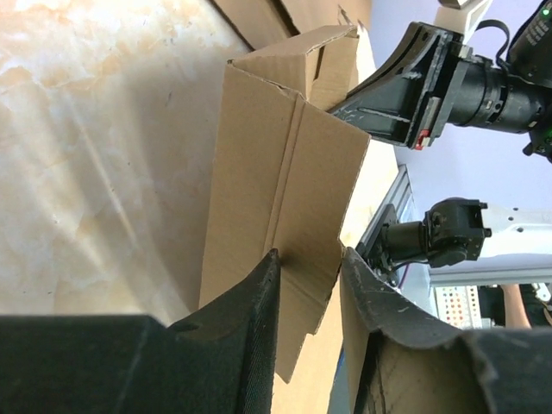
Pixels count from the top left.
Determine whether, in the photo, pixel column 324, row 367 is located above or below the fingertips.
below
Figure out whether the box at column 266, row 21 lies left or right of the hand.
left
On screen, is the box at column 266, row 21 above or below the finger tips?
above
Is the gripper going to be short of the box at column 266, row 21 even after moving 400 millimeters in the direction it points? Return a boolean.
false
